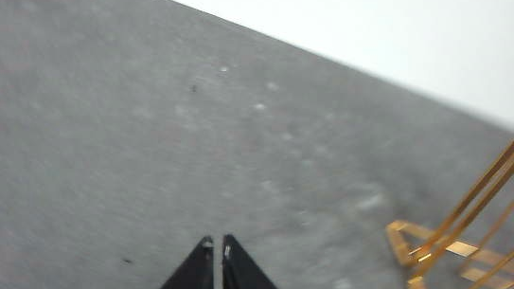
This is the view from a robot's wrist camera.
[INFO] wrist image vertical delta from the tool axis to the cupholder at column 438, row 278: 153 millimeters down
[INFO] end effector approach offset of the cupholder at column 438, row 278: 188 millimeters
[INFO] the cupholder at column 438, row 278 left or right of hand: right
